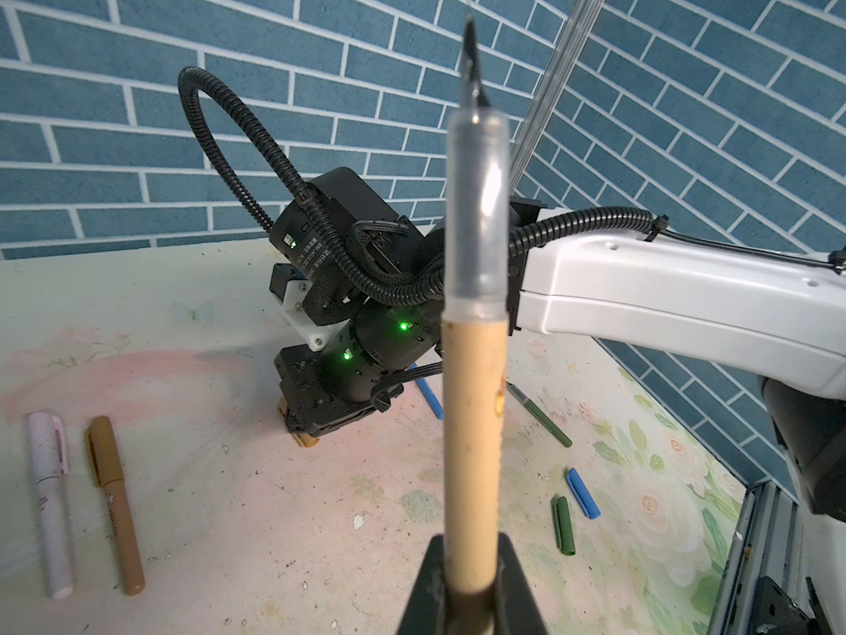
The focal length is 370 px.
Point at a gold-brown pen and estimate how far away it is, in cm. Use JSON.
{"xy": [103, 453], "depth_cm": 29.3}
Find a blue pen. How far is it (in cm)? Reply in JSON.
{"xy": [427, 394], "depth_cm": 46.2}
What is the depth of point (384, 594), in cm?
31.2
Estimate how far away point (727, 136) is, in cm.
56.3
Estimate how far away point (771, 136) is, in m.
0.53
